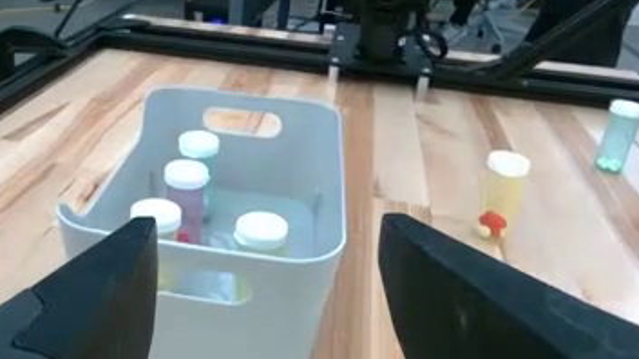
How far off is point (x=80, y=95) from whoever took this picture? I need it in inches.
Somewhere near 24.2 in.
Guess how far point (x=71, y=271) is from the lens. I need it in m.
I'd estimate 0.078 m.
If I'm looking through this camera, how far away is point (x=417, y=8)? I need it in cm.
Close to 70.4 cm.
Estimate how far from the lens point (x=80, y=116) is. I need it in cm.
Estimated at 56.4 cm.
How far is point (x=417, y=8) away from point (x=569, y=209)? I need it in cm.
Estimated: 30.2 cm.
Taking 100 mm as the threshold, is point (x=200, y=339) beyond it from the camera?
yes
